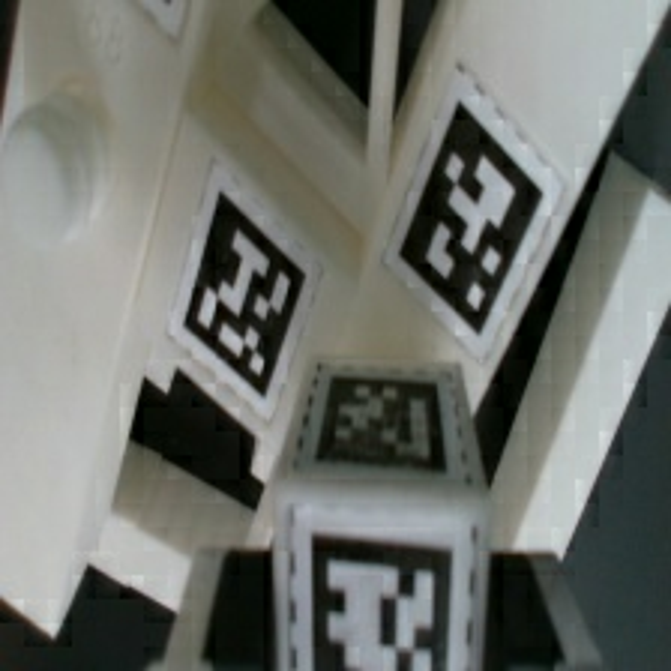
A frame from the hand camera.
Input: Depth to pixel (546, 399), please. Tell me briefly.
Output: Pixel (546, 399) lies at roughly 19.4 centimeters from the camera.
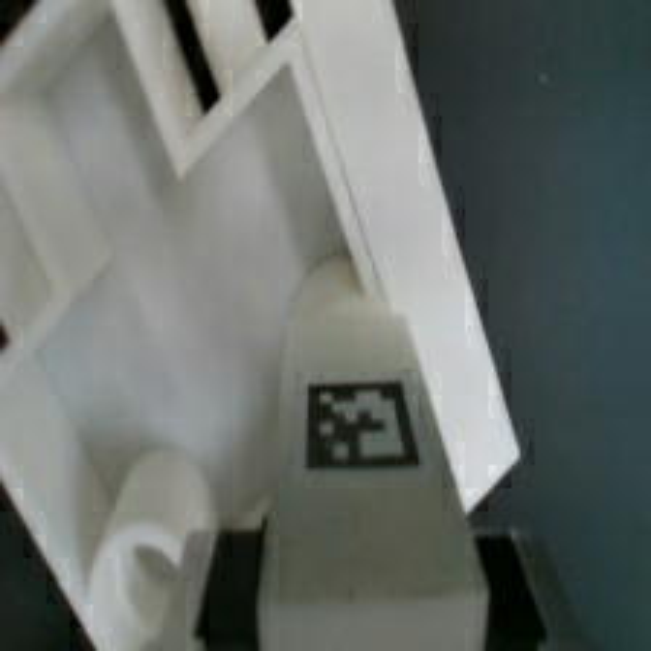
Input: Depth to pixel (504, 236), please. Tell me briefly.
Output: Pixel (504, 236) lies at roughly 15.3 centimeters from the camera.
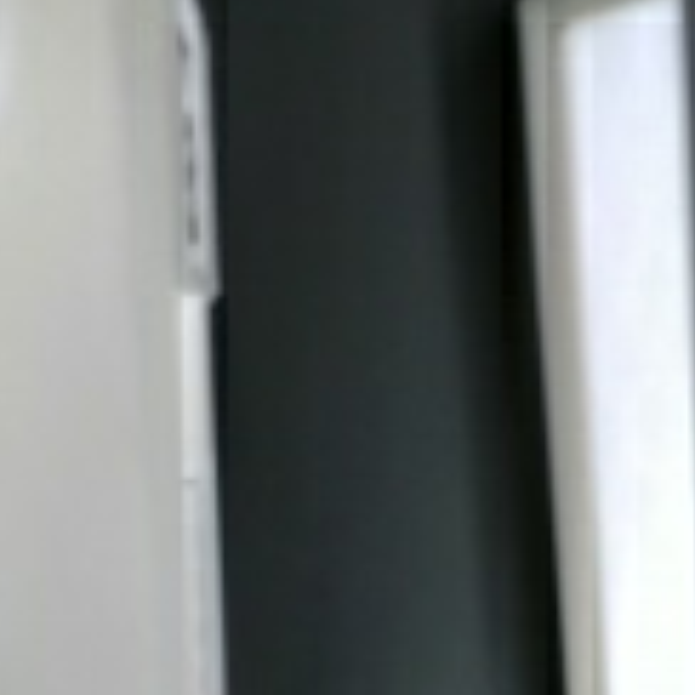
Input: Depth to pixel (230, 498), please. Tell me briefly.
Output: Pixel (230, 498) lies at roughly 20.1 centimeters from the camera.
